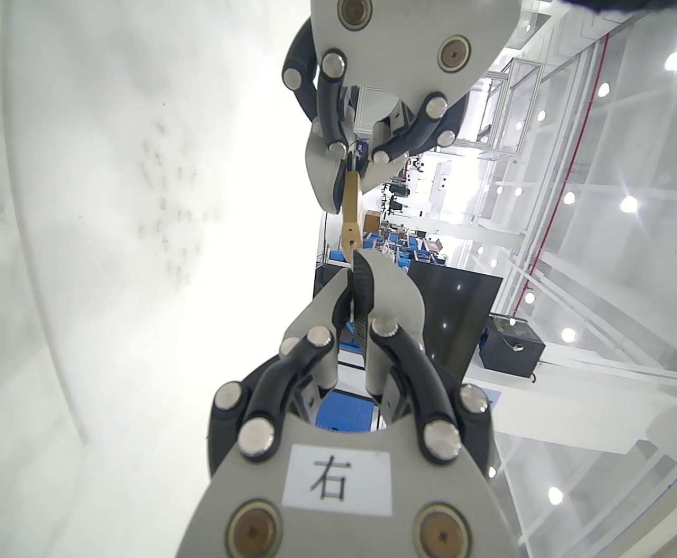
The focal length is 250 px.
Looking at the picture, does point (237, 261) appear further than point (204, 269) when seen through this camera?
Yes

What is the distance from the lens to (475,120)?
299.9cm

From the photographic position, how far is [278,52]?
0.25m

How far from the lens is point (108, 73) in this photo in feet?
0.38

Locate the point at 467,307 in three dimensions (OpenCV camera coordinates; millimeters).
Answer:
(1045, 321, 2205)

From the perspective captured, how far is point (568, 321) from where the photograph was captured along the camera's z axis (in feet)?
14.53

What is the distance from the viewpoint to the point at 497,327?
10.298 ft

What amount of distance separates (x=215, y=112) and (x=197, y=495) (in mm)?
439

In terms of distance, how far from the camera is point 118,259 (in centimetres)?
14.9

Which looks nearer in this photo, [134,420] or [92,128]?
[92,128]

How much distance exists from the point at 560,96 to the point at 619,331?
4.83 meters

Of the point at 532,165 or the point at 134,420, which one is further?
the point at 532,165

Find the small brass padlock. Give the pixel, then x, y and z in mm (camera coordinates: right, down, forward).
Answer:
(350, 205), at (2, -33, 130)

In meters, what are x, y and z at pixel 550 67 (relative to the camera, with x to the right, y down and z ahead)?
(4.312, -4.337, 5.000)

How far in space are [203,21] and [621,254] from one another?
5.85 m

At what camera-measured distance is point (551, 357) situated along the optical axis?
306.5 cm

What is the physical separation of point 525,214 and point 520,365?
13.562 feet

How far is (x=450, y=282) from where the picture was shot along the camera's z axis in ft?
7.20
